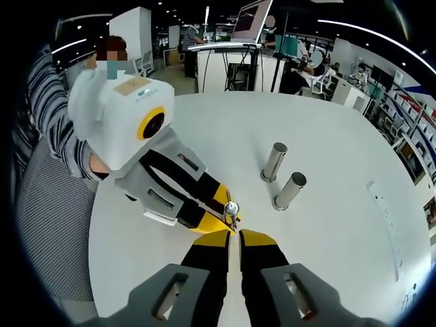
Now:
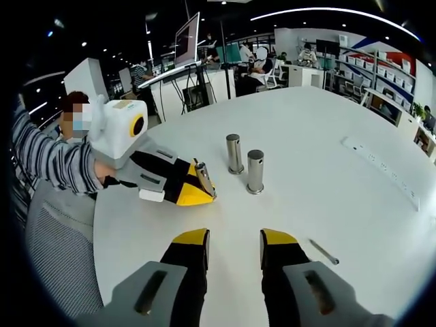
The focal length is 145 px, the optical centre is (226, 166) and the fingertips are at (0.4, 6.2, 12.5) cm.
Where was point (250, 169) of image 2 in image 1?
[286, 189]
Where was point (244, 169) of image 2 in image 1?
[276, 180]
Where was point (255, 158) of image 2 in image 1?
[298, 183]
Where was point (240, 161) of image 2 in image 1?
[276, 171]
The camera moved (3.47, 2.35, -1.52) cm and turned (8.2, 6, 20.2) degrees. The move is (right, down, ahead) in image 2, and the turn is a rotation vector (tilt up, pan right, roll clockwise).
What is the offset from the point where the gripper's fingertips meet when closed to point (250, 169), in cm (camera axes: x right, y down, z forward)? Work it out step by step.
In image 1: (286, 189)
Lens distortion: too large to triangulate
Depth by eye ≈ 18.0 cm
Right of the camera = (x − centre x) × depth / focal length = (250 − 226) × 18.0 / 145 = 3.0 cm
Down from the camera = (y − centre y) × depth / focal length = (169 − 166) × 18.0 / 145 = 0.4 cm
Offset = (right, down, depth) − fingertips = (3.0, 0.4, 18.0) − (0.4, 6.2, 12.5) = (2.6, -5.8, 5.5) cm
Would the fingertips close on that exact spot? no
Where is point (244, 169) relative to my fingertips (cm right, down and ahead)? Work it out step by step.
In image 1: (276, 180)
Lens distortion: too large to triangulate
Depth by eye ≈ 24.4 cm
Right of the camera = (x − centre x) × depth / focal length = (244 − 226) × 24.4 / 145 = 3.0 cm
Down from the camera = (y − centre y) × depth / focal length = (169 − 166) × 24.4 / 145 = 0.5 cm
Offset = (right, down, depth) − fingertips = (3.0, 0.5, 24.4) − (0.4, 6.2, 12.5) = (2.6, -5.7, 11.9) cm
Would the fingertips close on that exact spot? no
